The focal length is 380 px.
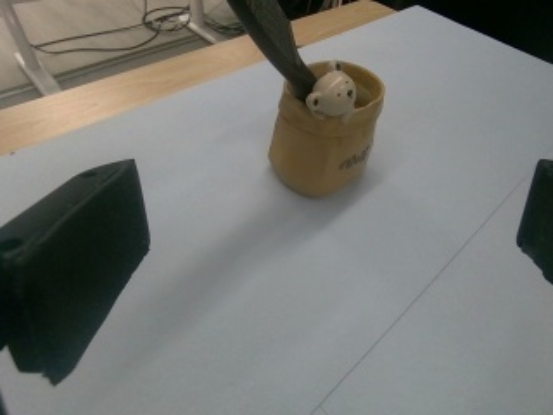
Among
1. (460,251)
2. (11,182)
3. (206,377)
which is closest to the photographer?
(206,377)

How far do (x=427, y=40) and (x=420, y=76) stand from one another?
108 mm

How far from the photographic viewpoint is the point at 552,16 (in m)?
0.541

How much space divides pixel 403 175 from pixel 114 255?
0.939 feet

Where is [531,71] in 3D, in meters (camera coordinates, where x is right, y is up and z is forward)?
(0.339, 0.181, 0.467)

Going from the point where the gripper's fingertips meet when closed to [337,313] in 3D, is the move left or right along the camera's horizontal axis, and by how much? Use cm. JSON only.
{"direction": "right", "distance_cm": 2.5}

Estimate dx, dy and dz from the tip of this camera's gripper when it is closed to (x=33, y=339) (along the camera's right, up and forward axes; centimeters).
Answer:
(-5.1, -2.4, -4.7)

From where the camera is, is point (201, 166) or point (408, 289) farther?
point (201, 166)

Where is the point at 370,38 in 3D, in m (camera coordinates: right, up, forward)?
(0.128, 0.228, 0.496)

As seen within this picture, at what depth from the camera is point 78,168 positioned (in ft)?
1.015

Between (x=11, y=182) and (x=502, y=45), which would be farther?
(x=502, y=45)

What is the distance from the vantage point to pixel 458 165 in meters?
0.335

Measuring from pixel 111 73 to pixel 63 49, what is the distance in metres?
0.298

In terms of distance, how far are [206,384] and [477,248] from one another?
0.696 ft

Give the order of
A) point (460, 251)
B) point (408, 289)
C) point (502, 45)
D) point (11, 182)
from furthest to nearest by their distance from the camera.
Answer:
point (502, 45) > point (11, 182) > point (460, 251) > point (408, 289)

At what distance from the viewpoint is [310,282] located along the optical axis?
249 mm

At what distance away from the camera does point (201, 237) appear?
0.270m

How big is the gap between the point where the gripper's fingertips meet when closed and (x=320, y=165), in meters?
0.167

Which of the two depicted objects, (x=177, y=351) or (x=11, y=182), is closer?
(x=177, y=351)

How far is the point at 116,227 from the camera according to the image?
7.7 cm

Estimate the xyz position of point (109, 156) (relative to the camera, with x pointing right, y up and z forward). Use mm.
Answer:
(-136, 42, 320)

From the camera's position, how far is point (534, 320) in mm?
234

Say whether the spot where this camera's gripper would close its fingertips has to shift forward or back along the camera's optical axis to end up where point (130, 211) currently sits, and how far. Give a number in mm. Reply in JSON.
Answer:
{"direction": "back", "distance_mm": 25}

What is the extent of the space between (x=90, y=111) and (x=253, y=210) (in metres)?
0.221

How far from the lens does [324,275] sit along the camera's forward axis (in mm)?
252

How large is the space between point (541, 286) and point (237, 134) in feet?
0.902

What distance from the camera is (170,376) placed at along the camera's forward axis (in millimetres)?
207
